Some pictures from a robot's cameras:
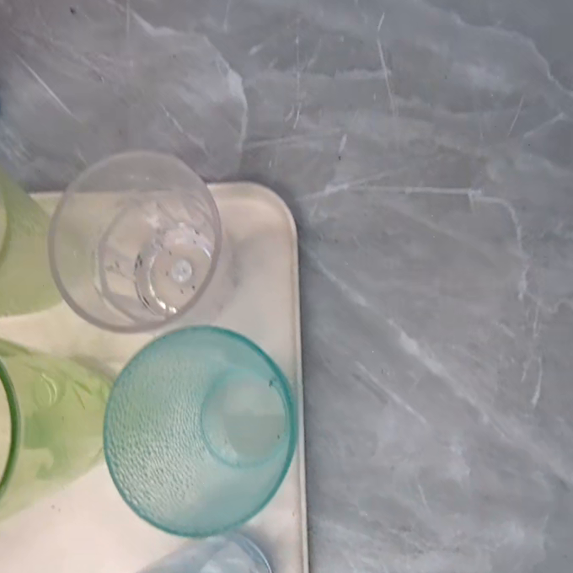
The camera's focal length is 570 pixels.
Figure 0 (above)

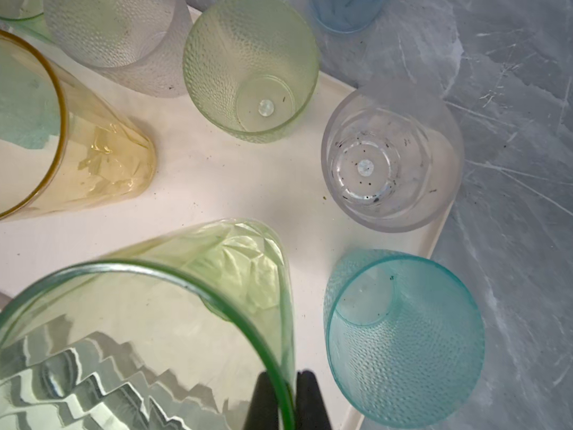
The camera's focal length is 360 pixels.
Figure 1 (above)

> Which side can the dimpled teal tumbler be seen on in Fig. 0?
left
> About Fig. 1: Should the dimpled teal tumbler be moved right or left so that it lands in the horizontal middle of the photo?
left
